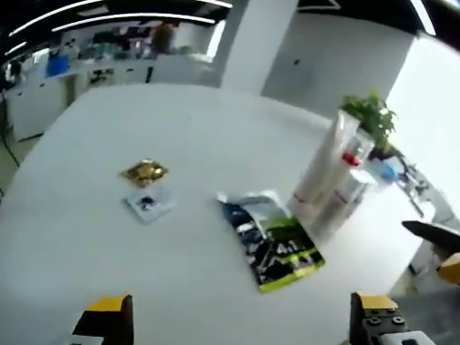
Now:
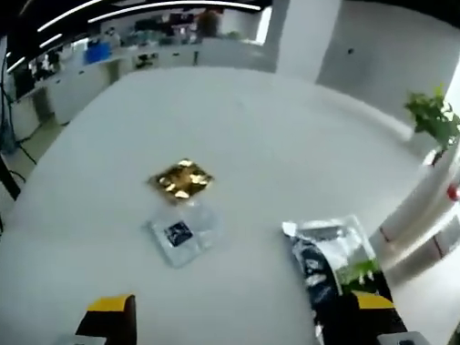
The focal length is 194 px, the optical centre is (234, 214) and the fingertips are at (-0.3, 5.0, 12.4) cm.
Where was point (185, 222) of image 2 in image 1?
[151, 196]
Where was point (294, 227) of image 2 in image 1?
[225, 196]
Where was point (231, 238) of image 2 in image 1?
[183, 204]
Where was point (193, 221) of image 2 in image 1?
[157, 195]
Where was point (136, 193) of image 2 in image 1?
[110, 182]
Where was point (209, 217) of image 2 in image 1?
[167, 193]
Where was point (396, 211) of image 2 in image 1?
[302, 178]
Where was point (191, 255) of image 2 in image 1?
[157, 215]
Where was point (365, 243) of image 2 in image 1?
[284, 206]
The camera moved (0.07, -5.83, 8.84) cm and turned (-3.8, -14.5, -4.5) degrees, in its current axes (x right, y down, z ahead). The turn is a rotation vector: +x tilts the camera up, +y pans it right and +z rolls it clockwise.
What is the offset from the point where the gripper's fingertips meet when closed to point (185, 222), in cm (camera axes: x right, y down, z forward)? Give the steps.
In image 1: (151, 196)
Lens distortion: small
Without the rotation = (151, 196) rotated by (3.8, 14.5, 4.5) degrees = (206, 180)
Shift in y = 180 - 222 = -42 px
Pixels from centre = 180 - 214 = -34 px
Depth = (focal length * move down - pixels from centre * move ahead) / shift = (194 * (-5.83) - (-34) * 8.84) / (-42) = (-1131.02 - (-300.56)) / (-42) = -830.46 / (-42) = 19.8 cm
Right of the camera ~ -5.1 cm
Down from the camera ~ 0.9 cm
From the fingertips = (right, down, depth) - fingertips = (-5.1, 0.9, 19.8) - (-0.3, 5.0, 12.4) = (-4.8, -4.1, 7.4) cm
Would the fingertips close on that exact spot? no
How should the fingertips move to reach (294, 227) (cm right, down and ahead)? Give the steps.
In image 1: (225, 196)
Lens distortion: small
Without the rotation = (225, 196) rotated by (3.8, 14.5, 4.5) degrees = (277, 184)
Shift in y = 184 - 227 = -43 px
Pixels from centre = 184 - 214 = -30 px
Depth = (focal length * move down - pixels from centre * move ahead) / shift = (194 * (-5.83) - (-30) * 8.84) / (-43) = (-1131.02 - (-265.2)) / (-43) = -865.82 / (-43) = 20.1 cm
Right of the camera ~ 6.4 cm
Down from the camera ~ 1.4 cm
From the fingertips = (right, down, depth) - fingertips = (6.4, 1.4, 20.1) - (-0.3, 5.0, 12.4) = (6.7, -3.6, 7.7) cm
Would the fingertips close on that exact spot? no
